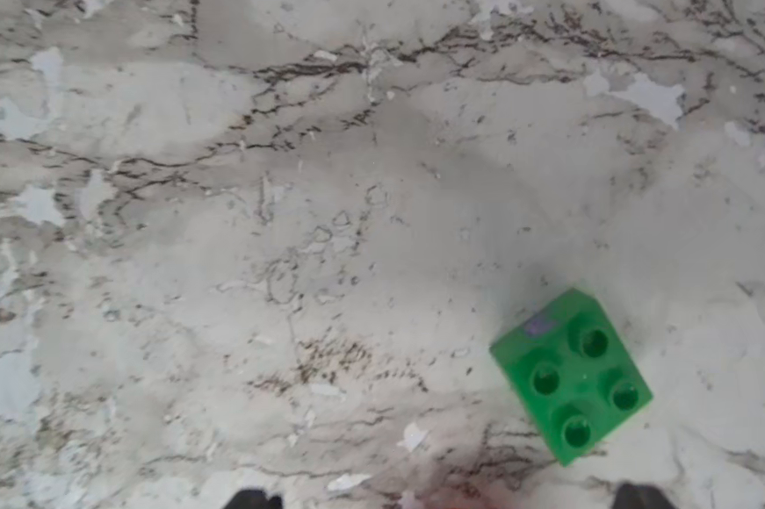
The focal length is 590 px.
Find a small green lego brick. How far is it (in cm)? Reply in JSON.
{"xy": [563, 358], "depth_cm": 16.0}
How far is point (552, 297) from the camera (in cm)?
18.2
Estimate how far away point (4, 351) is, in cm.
16.1
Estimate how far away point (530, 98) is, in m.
0.18
